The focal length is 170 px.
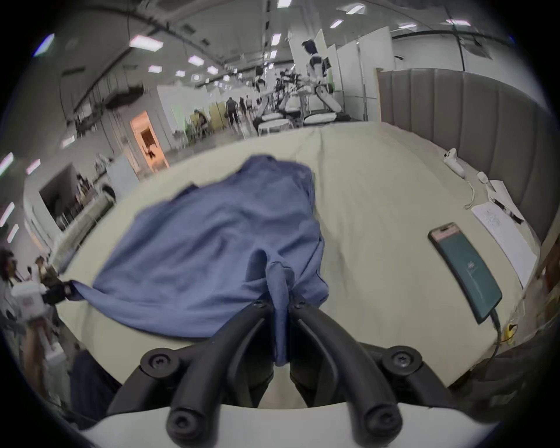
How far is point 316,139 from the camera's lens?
2.078 ft

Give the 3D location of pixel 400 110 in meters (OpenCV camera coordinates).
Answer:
(0.643, -0.607, 0.595)

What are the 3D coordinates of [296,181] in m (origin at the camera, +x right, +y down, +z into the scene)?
(0.034, -0.089, 0.339)

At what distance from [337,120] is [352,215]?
237.7cm

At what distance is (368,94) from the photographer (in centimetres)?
212.1

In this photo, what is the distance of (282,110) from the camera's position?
398.2cm

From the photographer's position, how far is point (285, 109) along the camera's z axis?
4.035m

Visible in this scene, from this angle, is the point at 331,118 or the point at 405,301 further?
the point at 331,118

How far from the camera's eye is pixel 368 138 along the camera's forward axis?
55.1cm

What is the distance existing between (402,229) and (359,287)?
0.412 feet

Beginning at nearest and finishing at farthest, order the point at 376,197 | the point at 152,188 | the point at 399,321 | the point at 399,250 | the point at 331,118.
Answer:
the point at 399,321, the point at 399,250, the point at 376,197, the point at 152,188, the point at 331,118

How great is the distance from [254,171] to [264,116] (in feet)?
12.045

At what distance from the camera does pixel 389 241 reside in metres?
0.207

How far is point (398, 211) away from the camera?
9.53 inches

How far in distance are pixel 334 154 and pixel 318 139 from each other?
22.0 centimetres

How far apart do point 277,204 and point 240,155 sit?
0.482m

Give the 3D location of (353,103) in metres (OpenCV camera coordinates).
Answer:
(1.599, -2.613, 2.739)

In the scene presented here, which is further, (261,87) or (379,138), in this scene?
(261,87)

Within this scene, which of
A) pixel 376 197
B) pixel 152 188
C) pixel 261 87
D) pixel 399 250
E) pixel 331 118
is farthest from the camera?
pixel 261 87

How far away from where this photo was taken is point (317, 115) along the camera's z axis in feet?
6.790

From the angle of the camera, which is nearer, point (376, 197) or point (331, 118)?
point (376, 197)

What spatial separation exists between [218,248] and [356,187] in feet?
0.937

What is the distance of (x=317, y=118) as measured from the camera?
204.2cm
